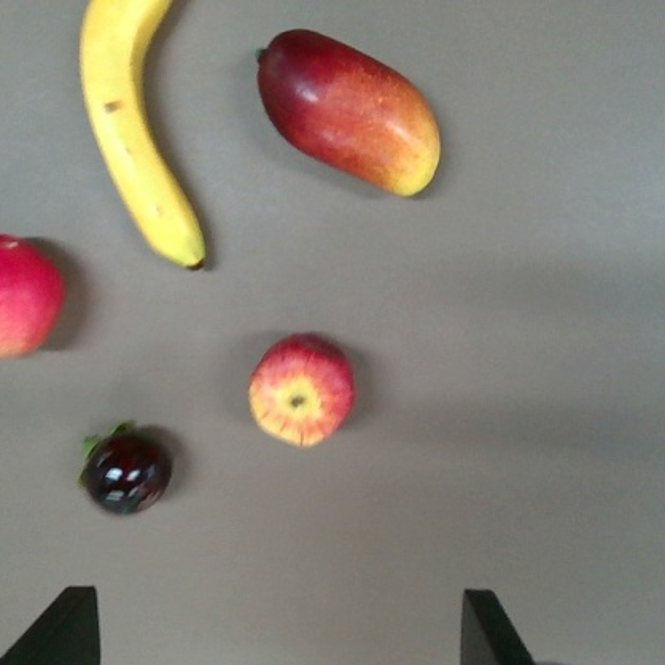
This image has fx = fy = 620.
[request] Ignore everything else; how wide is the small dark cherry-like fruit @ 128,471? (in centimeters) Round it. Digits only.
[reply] 6
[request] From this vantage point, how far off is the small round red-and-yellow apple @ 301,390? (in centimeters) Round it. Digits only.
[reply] 38
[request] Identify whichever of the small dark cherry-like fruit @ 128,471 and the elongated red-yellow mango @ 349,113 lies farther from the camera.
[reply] small dark cherry-like fruit
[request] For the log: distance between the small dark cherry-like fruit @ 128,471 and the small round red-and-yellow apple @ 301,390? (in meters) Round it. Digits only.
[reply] 0.14
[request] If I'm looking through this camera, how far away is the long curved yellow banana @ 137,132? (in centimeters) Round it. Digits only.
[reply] 38
